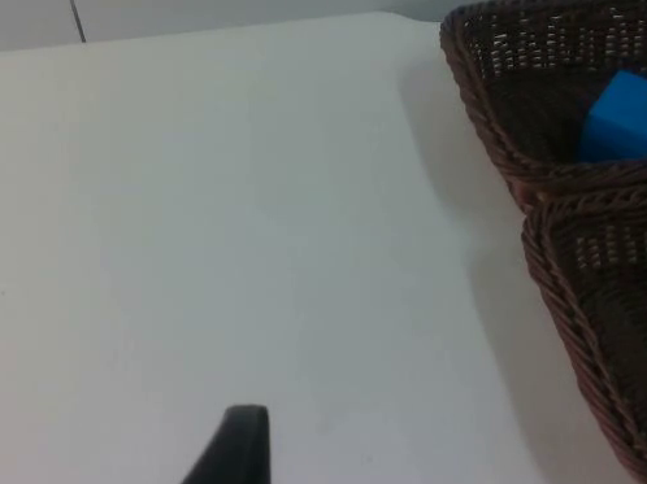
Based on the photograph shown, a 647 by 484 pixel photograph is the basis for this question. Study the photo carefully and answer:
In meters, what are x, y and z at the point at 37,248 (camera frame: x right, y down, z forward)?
(-0.197, 0.004, 0.543)

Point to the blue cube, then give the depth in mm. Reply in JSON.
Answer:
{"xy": [634, 114], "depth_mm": 526}

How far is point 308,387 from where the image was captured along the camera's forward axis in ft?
1.544

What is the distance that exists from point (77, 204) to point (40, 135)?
3.42 inches

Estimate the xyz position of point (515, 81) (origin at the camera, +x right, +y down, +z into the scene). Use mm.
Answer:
(149, -125, 628)

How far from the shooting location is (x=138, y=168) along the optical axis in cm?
59.4

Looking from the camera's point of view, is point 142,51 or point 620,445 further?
point 142,51

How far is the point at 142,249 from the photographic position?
1.775 feet

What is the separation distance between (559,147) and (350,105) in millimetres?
164

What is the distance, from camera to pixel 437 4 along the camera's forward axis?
2.413 feet

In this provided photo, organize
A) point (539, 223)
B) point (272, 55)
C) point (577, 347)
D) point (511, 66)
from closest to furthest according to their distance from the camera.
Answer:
point (577, 347) < point (539, 223) < point (511, 66) < point (272, 55)

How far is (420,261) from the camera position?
1.749 ft

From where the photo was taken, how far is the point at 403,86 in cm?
65.6

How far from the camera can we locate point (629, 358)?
0.468 m

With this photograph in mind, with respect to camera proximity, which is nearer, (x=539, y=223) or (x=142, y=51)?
(x=539, y=223)

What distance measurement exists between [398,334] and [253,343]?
0.293 feet

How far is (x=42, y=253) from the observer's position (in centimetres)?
54.0

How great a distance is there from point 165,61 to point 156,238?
204 mm
